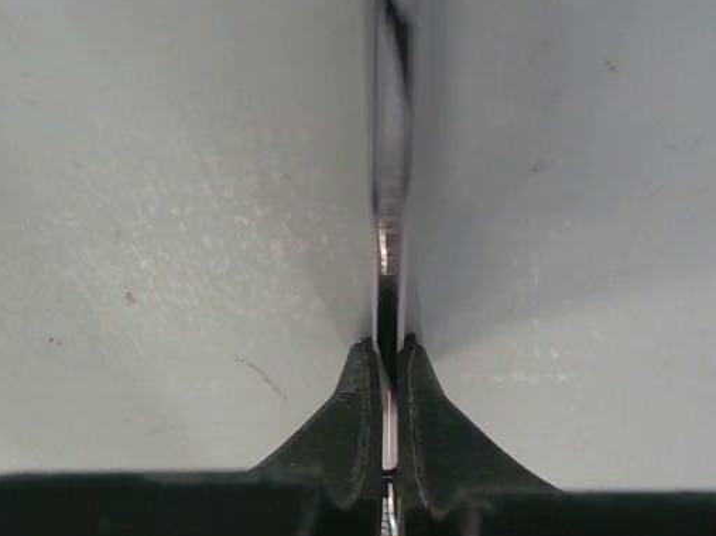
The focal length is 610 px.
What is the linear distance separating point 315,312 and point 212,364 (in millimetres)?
36

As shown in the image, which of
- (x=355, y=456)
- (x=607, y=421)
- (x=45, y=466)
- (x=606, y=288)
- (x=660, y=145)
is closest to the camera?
(x=355, y=456)

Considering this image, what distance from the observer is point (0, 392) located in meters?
0.184

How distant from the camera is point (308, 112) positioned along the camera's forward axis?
114 mm

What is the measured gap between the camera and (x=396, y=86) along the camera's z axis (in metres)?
0.108

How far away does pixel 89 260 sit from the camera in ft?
0.478

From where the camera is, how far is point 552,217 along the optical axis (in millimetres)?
121

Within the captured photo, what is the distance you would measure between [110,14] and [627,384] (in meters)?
0.137

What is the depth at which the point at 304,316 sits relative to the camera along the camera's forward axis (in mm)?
147

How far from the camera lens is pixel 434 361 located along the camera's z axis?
0.151 m

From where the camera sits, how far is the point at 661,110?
0.342 ft

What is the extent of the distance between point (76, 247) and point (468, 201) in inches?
3.53

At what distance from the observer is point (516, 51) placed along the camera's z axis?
0.102 meters

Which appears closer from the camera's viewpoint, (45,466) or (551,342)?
(551,342)

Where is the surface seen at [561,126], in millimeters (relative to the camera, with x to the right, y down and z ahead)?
(37, -26, 109)

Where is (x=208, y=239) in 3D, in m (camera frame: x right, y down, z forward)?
(-0.033, -0.006, 0.137)

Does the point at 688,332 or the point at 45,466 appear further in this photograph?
the point at 45,466

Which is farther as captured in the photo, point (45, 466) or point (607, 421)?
point (45, 466)

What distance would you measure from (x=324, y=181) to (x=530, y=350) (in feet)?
0.212

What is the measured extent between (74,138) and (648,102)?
10.9cm

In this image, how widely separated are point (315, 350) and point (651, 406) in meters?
0.088

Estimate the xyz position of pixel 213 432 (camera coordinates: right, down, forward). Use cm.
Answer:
(-4.3, 4.9, 18.3)

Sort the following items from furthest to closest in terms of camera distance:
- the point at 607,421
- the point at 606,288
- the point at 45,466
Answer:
the point at 45,466
the point at 607,421
the point at 606,288
